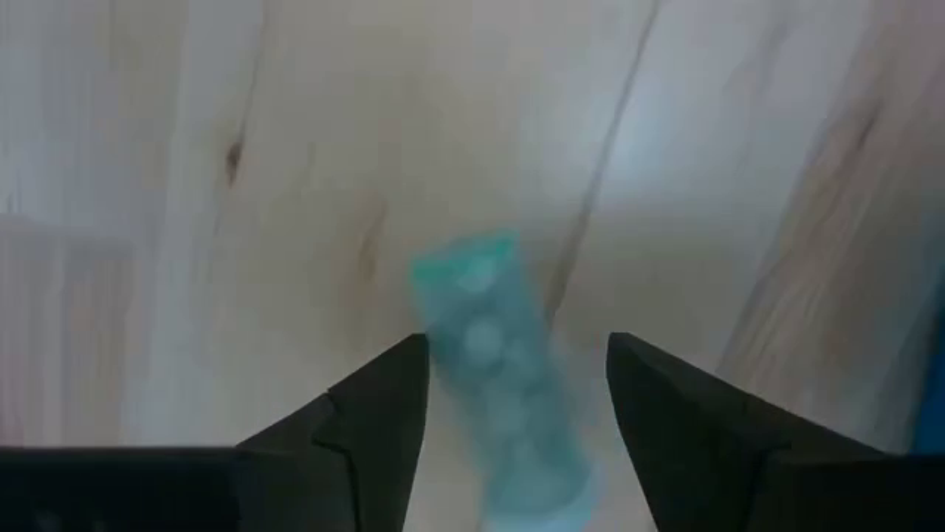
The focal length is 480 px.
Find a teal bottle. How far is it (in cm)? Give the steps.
Position in the image: (495, 374)
Endpoints: (459, 403), (558, 373)
Span in pixels = √((558 - 459)² + (403 - 373)²) = 103 px
Physical span ≈ 2.5 cm
Distance = focal length · physical span / span in pixels = 480 · 2.5 / 103 = 11.7 cm
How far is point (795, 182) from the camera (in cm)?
10.7
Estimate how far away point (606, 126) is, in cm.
10.2
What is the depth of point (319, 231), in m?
0.104
